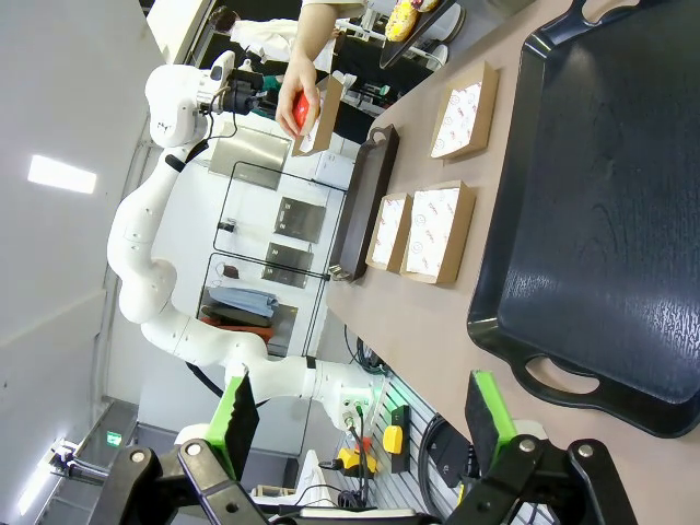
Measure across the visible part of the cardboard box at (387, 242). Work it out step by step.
Actual span ≈ 14.5 cm
Opposite edges: (381, 269), (400, 194)
Span in pixels = √((400 - 381)² + (269 - 194)²) = 77 px
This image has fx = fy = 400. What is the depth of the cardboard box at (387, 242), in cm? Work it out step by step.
Depth = focal length × actual span / span in pixels = 400 × 14.5 / 77 = 75.3 cm
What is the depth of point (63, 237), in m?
2.399
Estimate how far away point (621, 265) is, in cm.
26.3
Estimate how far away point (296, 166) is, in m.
4.102
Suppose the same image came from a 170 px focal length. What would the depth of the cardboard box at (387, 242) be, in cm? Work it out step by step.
Depth = focal length × actual span / span in pixels = 170 × 14.5 / 77 = 32.0 cm
